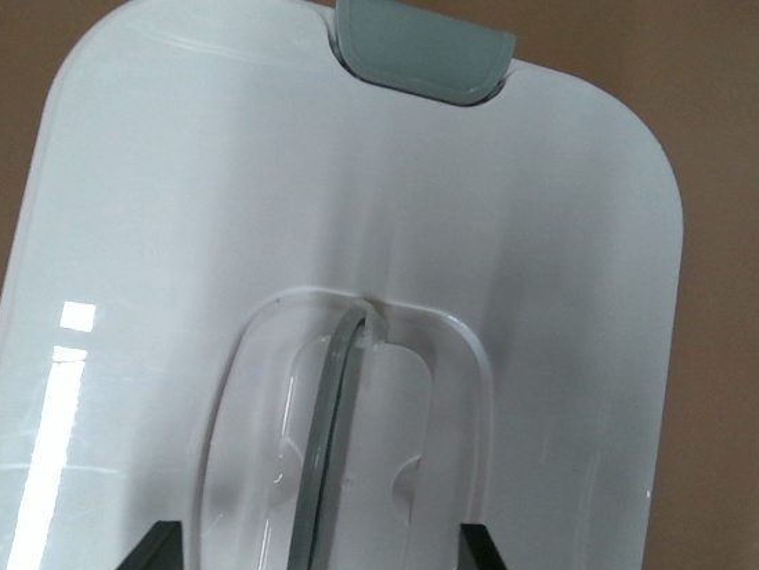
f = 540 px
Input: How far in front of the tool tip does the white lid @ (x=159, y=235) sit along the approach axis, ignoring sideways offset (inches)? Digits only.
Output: 0.6
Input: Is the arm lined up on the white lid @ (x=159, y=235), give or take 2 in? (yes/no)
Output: No.
